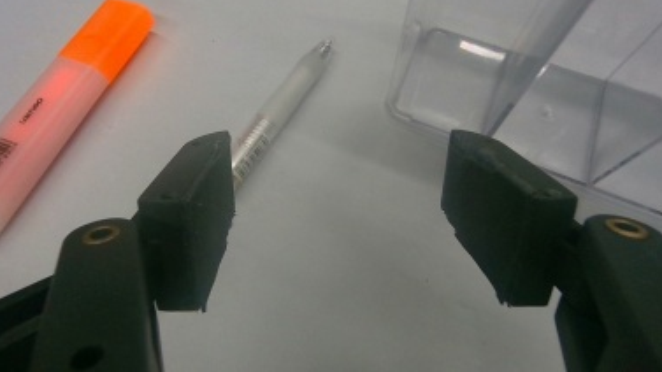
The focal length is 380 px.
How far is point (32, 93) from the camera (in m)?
0.153
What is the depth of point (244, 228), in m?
0.141
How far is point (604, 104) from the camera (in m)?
0.165
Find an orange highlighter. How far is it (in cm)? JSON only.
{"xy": [46, 123], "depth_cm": 14.8}
